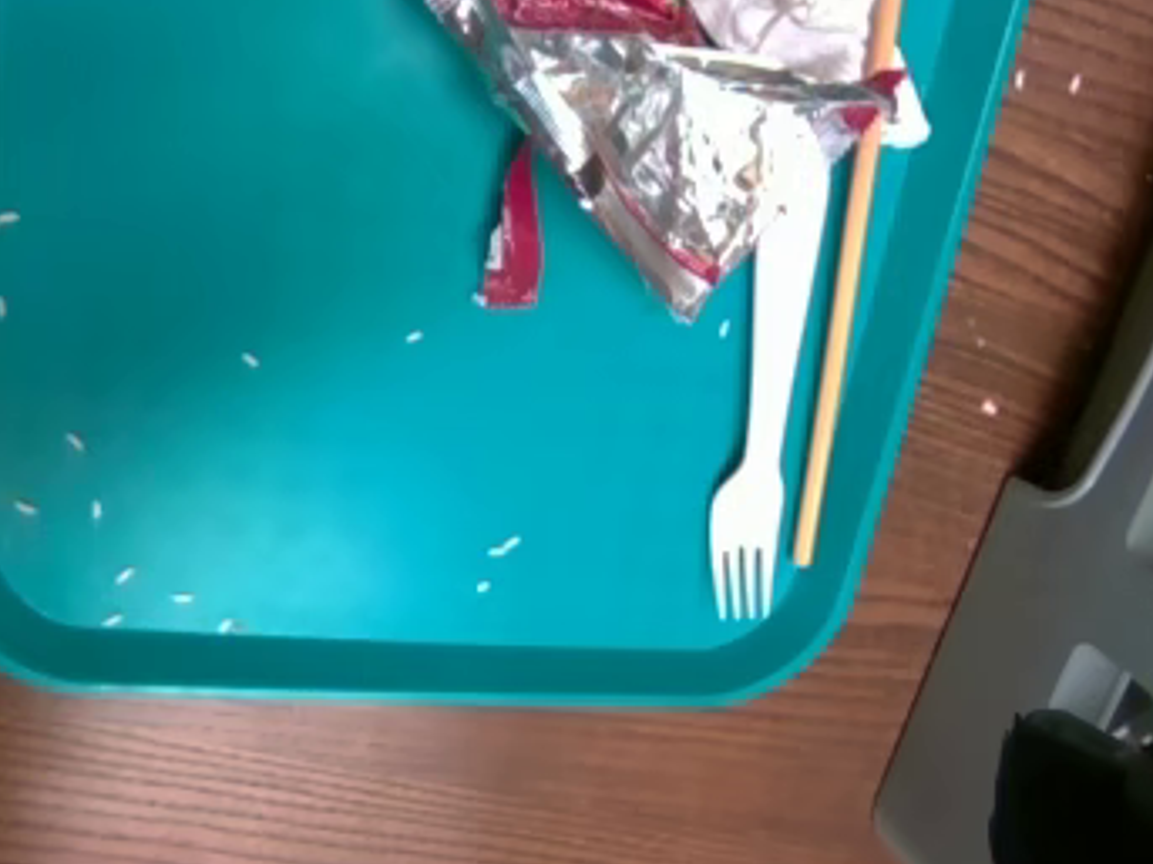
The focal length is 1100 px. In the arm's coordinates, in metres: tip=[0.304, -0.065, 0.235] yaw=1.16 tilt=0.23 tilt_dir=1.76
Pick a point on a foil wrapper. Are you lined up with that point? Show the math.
Foil wrapper: pixel (684, 129)
Where the gripper would land: (321, 221)
Offset right in the picture ≈ 0.094 m
Offset up in the picture ≈ 0.030 m
Picture right, in the arm's axes = (cos(yaw), sin(yaw)) = (cos(1.16), sin(1.16)) = (0.399, 0.917)
Picture up, in the arm's axes = (-sin(yaw), cos(yaw)) = (-0.917, 0.399)
Move = offset right * picture right + offset up * picture up = 0.094 * (0.399, 0.917) + 0.030 * (-0.917, 0.399) = (0.010, 0.098) m
Target = tip + move = (0.304, -0.065) + (0.010, 0.098) = (0.314, 0.033) m
Distance to move = sqrt(0.010^2 + 0.098^2) = 0.099 m
Lined up (within 0.02 m)? 0.099 >= 0.02, so no
